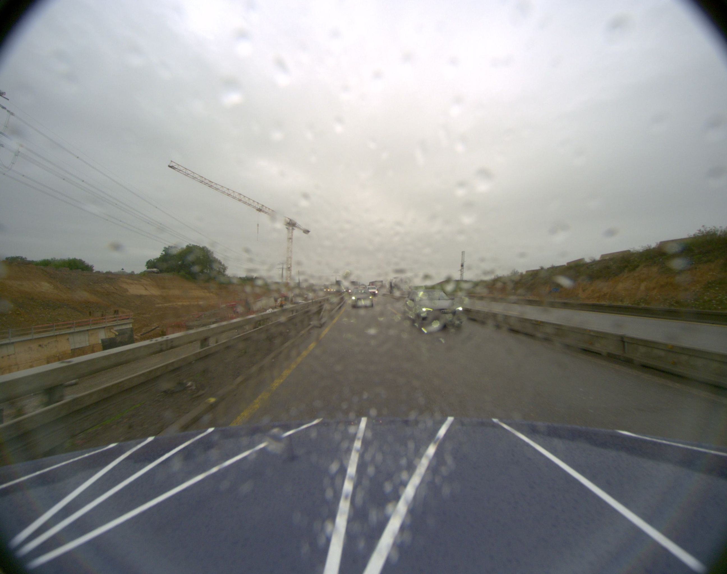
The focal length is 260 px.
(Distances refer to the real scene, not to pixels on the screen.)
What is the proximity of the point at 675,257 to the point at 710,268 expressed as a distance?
9.22 ft

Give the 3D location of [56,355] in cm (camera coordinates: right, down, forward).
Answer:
(-3716, 786, 3074)

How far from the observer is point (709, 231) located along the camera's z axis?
15.6 metres

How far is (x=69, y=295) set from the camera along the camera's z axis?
49.2m

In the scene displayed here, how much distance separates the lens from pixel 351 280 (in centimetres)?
5989

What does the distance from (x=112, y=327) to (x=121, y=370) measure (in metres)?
49.9

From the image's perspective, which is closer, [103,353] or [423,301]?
[423,301]

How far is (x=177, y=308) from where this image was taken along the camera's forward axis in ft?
234

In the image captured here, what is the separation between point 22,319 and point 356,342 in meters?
47.6

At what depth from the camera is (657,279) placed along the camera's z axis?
16635mm

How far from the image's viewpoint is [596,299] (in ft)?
70.5

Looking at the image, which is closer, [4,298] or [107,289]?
[4,298]

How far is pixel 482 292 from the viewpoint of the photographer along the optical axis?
129 ft

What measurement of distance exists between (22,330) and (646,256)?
62.1 metres

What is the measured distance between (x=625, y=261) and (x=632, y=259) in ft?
1.42

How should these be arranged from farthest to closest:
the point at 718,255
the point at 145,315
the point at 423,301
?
the point at 145,315 > the point at 718,255 > the point at 423,301

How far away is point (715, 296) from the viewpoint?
42.2 ft

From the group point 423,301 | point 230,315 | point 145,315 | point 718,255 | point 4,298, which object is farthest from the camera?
point 230,315

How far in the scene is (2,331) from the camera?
1032 inches

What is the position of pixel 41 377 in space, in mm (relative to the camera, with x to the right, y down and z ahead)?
(-36810, 9954, 29030)

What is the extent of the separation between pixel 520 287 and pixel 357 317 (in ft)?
97.6

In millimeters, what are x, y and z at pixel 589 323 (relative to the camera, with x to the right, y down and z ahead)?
(9115, 1356, 10384)

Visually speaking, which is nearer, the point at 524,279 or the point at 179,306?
the point at 524,279
